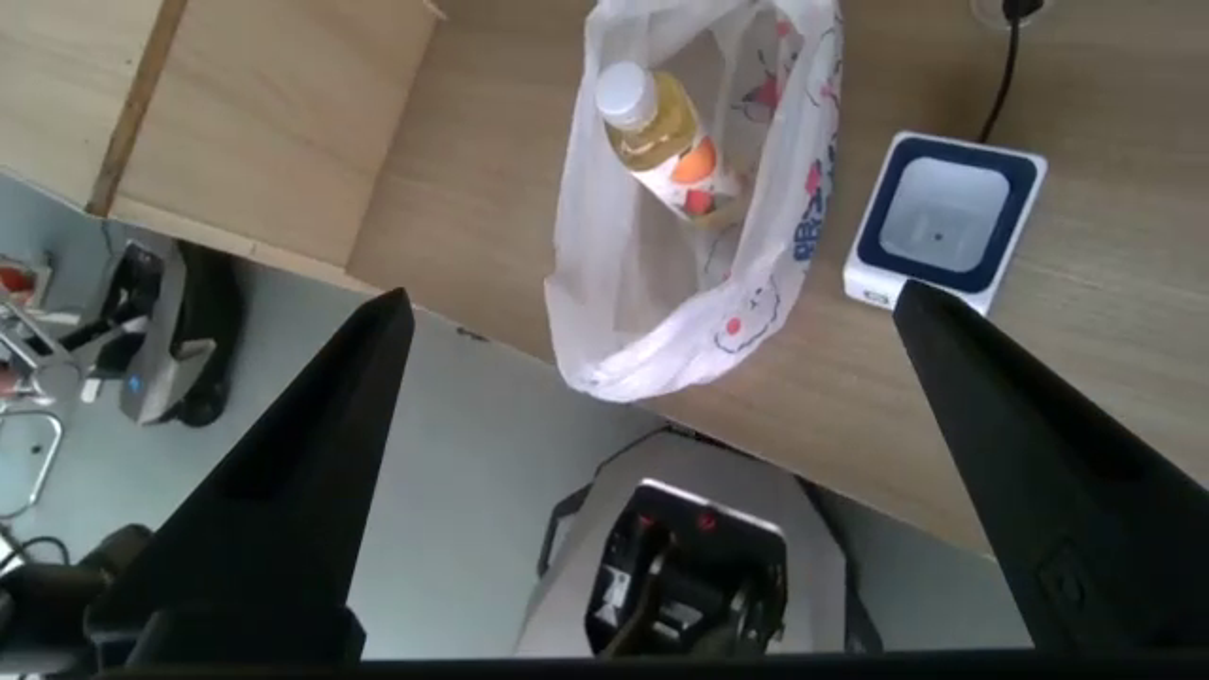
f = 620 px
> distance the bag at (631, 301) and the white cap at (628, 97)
6.9 in or so.
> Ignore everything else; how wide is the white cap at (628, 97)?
1.5 in
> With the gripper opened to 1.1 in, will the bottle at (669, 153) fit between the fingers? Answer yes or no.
No
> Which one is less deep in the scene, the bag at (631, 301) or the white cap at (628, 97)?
The white cap, it seems.
